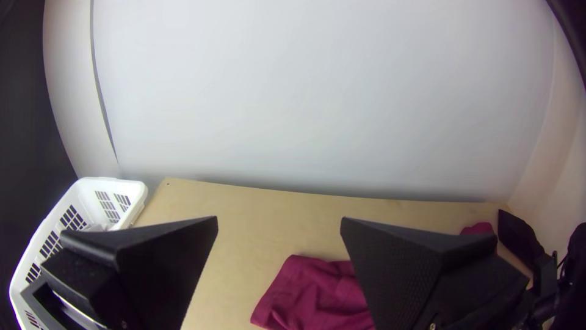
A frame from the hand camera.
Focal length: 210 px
Work out whether the point at [213, 33] or the point at [158, 159] is the more distant one.
the point at [158, 159]
Can you tell how far the point at [307, 85] is from the camera?
approximately 46.7 centimetres
Which one is more in the foreground, the point at [223, 40] or the point at [372, 275]?
the point at [372, 275]
Give the depth of the point at [274, 239] relative to the camera.
approximately 38.6 centimetres
